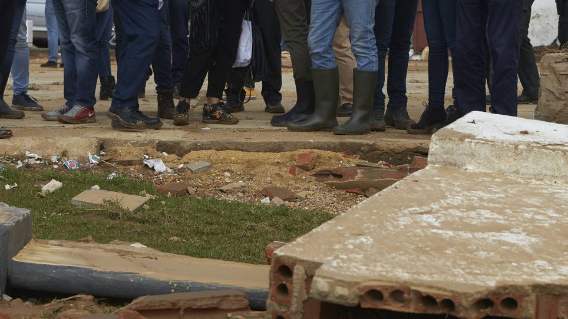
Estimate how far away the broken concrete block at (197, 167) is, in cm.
617.2
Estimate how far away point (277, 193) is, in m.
5.621
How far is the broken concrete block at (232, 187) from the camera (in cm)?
580.9
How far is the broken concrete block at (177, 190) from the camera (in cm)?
561.7
